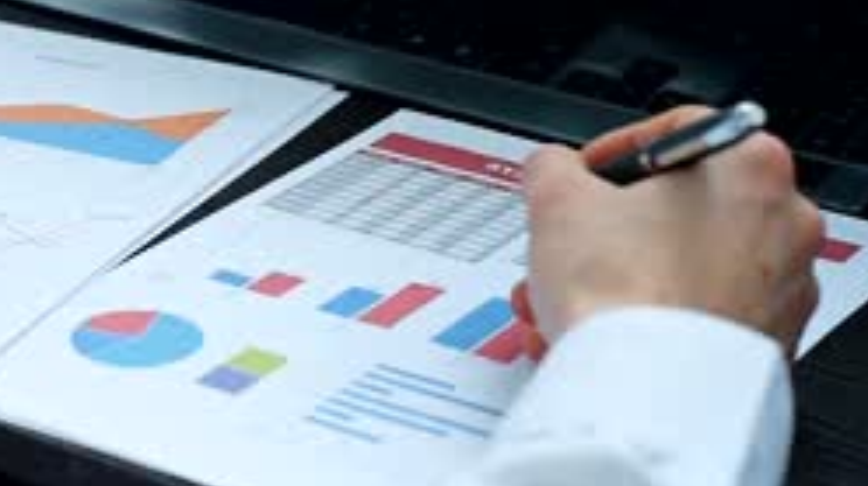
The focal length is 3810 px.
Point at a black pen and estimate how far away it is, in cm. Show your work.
Pixel: (687, 145)
Endpoints: (603, 176), (764, 113)
Apparent size = √((764 − 603)² + (176 − 113)²) = 173 px
True size ≈ 5.6 cm
Distance from the camera = focal length × true size ÷ apparent size = 3810 × 5.6 ÷ 173 = 123.3 cm
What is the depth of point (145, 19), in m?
1.540
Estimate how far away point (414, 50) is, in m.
1.493
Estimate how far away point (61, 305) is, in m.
1.303
